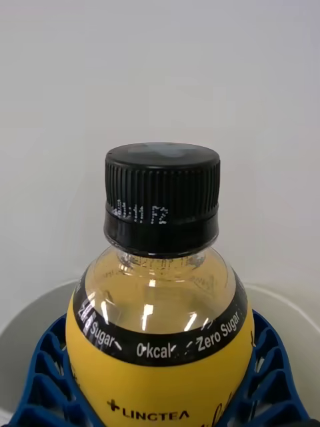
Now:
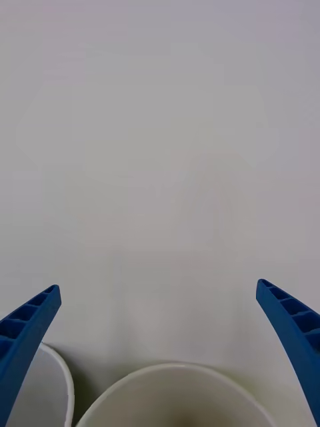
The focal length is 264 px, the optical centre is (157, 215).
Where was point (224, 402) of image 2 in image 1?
[261, 313]
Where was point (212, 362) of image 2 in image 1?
[249, 283]
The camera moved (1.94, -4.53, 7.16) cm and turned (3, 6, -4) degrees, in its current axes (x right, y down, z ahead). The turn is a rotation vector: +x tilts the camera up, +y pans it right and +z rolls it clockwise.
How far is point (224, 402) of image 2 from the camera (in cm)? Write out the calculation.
Same point in image 1: (261, 313)
Lens distortion: too large to triangulate
Depth by eye ~ 27.9 cm
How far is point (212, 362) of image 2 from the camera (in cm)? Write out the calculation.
Same point in image 1: (249, 283)
Lens distortion: small
With the camera's turn undone = (249, 283) rotated by (-3, -6, 4) degrees = (215, 301)
Shift in y = 301 - 362 = -61 px
Pixels from centre = 301 - 215 = 86 px
Depth = (focal length * move down - pixels from centre * move ahead) / shift = (264 * (-4.53) - 86 * 7.16) / (-61) = (-1195.92 - 615.76) / (-61) = -1811.68 / (-61) = 29.7 cm
